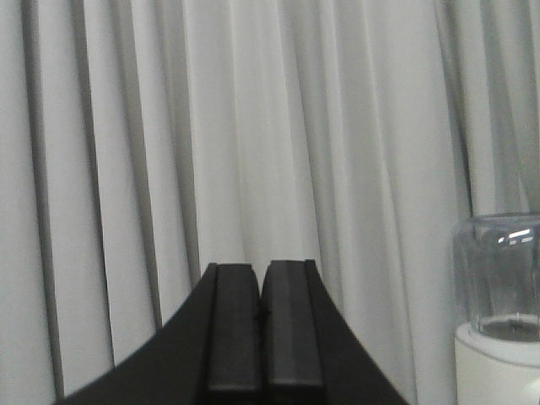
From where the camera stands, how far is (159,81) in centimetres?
74.9

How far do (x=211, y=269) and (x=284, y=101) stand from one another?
2.187 feet

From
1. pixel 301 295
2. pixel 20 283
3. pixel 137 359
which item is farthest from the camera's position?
pixel 20 283

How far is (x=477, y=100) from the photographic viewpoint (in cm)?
78.0

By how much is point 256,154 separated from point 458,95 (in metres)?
0.404

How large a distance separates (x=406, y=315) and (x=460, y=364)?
112mm

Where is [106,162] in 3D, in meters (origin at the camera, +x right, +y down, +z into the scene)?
(-0.272, -0.042, 0.739)

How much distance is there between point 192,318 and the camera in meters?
0.084

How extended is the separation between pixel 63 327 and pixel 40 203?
219mm

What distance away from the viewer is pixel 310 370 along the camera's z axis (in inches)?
2.81

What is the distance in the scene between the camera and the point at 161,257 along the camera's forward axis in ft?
2.372

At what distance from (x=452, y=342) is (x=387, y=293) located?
0.130 meters

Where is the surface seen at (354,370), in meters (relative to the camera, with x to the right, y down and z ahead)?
(0.016, 0.031, 0.070)

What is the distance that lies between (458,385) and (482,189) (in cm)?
34.4

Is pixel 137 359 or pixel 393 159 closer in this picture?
pixel 137 359

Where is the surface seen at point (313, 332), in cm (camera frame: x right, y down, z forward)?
(1.0, 2.8, 8.1)

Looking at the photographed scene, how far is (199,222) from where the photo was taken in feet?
2.416

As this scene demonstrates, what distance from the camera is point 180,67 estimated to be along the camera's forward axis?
785 millimetres

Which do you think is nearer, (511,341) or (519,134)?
(511,341)

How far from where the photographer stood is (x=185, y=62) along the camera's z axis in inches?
30.76

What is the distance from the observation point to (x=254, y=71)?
77.4 centimetres

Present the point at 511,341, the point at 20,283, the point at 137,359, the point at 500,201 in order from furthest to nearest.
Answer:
the point at 500,201 → the point at 20,283 → the point at 511,341 → the point at 137,359

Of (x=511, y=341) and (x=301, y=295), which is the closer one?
(x=301, y=295)
